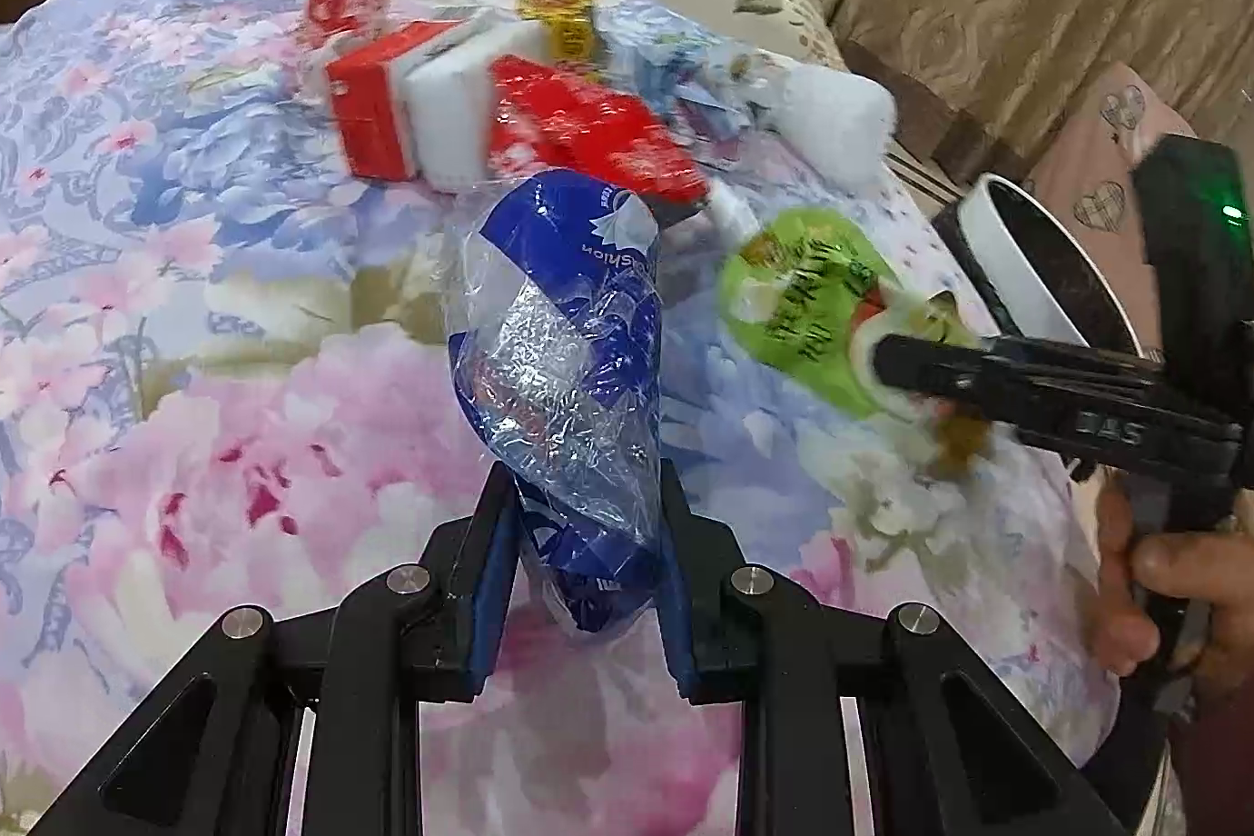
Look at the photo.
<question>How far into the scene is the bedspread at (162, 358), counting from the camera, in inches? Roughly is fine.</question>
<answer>About 5 in</answer>
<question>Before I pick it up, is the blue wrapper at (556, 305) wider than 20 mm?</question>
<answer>Yes</answer>
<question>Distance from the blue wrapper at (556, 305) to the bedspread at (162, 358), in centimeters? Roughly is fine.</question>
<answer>About 13 cm</answer>
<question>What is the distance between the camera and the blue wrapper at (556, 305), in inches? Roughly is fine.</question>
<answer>About 4 in</answer>
